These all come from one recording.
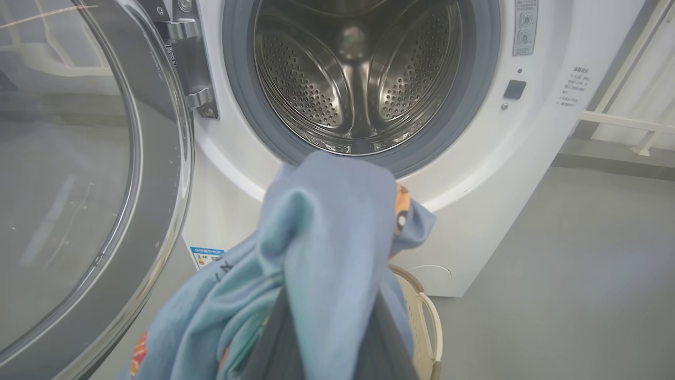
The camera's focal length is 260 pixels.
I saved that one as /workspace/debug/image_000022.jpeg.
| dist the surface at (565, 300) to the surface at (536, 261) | 114 millimeters. |
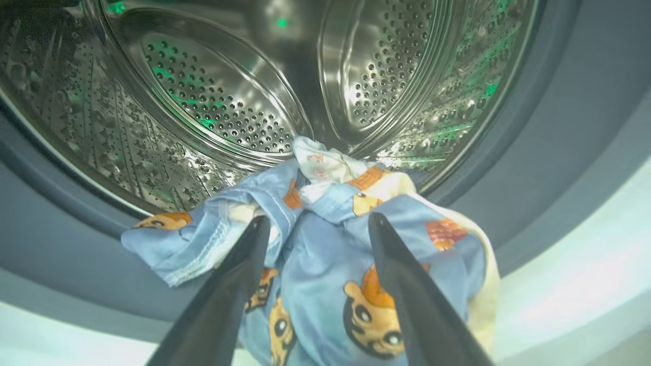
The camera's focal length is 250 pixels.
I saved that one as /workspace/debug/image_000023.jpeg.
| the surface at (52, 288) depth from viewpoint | 127 millimeters. |
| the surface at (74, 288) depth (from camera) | 135 millimeters. |
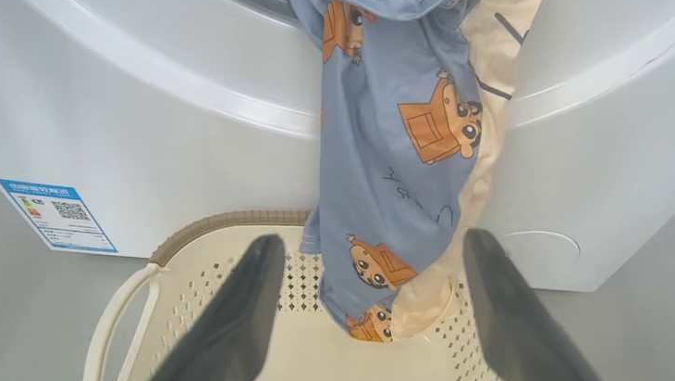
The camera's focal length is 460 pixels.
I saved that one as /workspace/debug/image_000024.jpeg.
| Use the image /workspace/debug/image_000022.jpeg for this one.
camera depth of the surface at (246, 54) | 290 millimeters. |
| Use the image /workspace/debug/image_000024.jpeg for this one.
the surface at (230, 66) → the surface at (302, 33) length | 53 millimeters. |
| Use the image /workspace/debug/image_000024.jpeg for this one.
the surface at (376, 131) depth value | 244 millimeters. |
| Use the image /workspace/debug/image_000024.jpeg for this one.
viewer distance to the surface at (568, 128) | 279 millimeters. |
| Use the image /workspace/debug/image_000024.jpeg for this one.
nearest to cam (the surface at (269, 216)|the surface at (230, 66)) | The surface at (230, 66). |
